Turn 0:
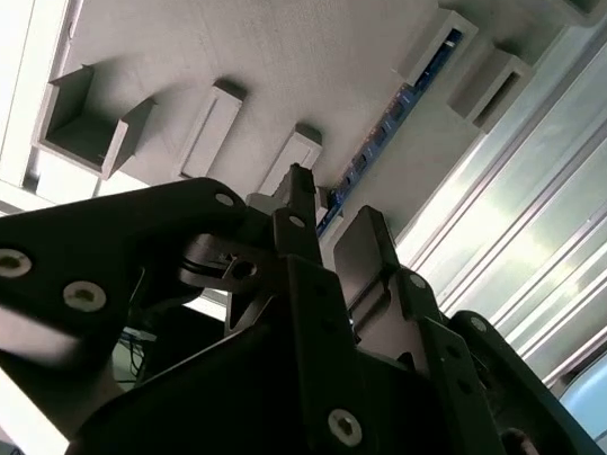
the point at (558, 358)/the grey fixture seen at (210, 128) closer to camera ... the grey fixture seen at (210, 128)
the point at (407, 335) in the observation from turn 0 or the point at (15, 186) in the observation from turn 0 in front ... the point at (407, 335) in the observation from turn 0
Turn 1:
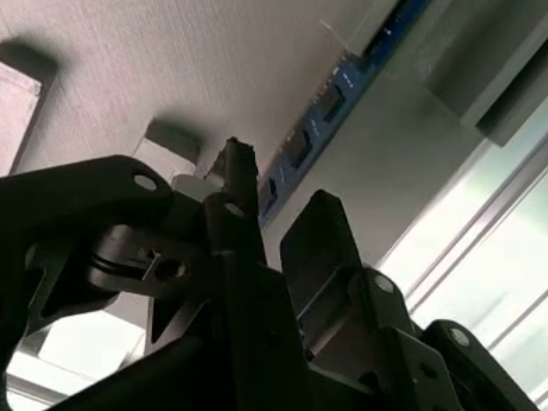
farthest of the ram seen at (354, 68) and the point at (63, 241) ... the ram seen at (354, 68)
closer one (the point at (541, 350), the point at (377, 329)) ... the point at (377, 329)
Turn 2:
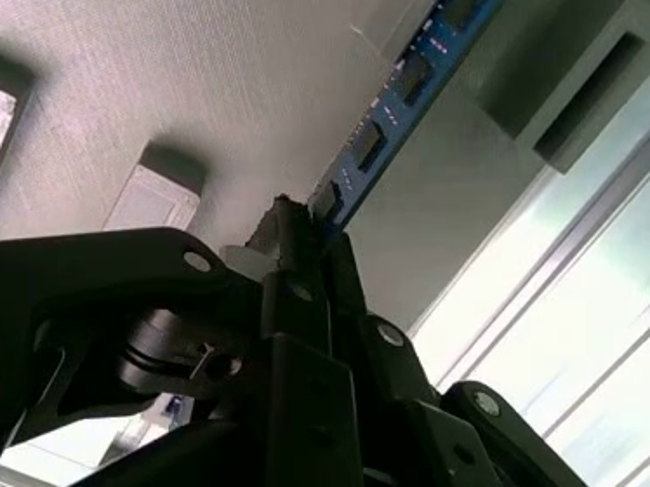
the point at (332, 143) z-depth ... 0.174 m
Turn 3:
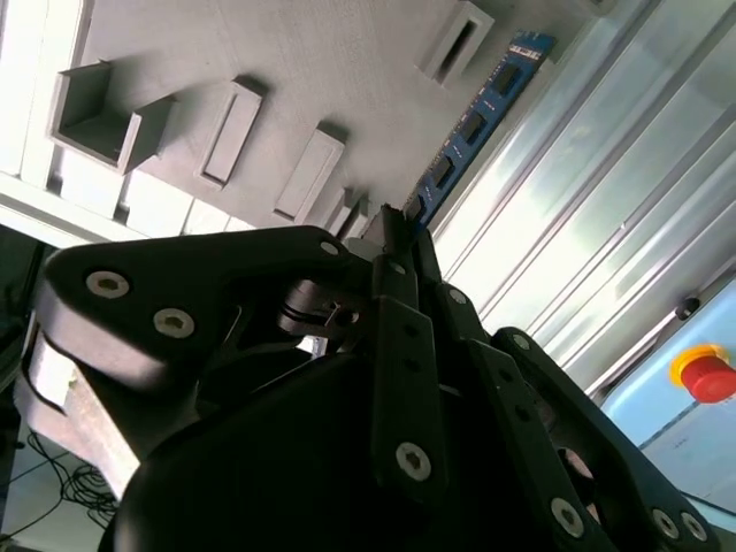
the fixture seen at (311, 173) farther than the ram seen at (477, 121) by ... 0.107 m
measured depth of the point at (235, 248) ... 0.099 m
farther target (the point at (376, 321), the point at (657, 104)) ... the point at (657, 104)
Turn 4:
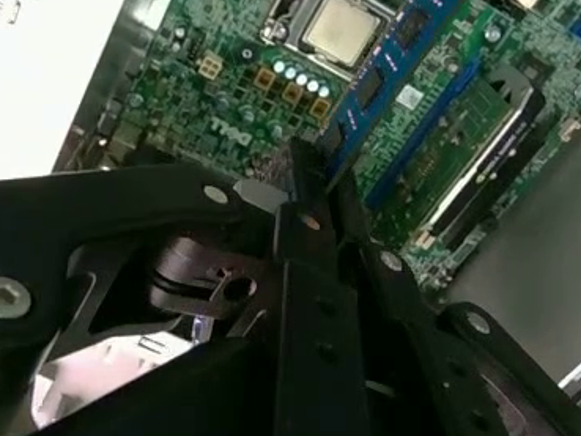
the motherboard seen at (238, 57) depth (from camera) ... 0.350 m
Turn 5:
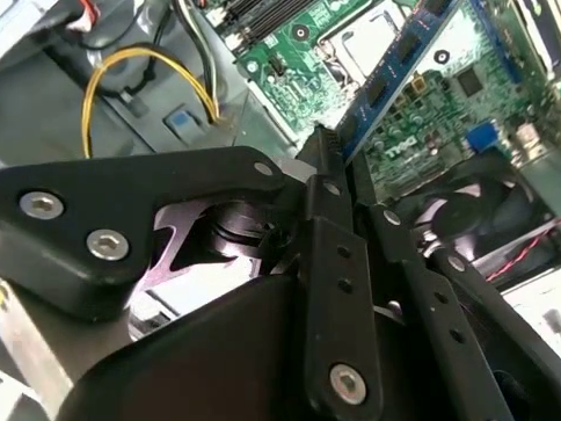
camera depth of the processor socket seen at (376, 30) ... 0.315 m
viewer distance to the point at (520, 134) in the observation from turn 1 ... 0.180 m
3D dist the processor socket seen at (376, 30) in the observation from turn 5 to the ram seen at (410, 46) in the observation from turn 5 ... 0.185 m
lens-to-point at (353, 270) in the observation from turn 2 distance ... 0.149 m
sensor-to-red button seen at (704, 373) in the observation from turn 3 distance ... 0.278 m
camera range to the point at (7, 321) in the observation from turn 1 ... 0.068 m
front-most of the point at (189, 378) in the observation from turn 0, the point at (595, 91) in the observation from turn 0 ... the point at (189, 378) in the observation from turn 0
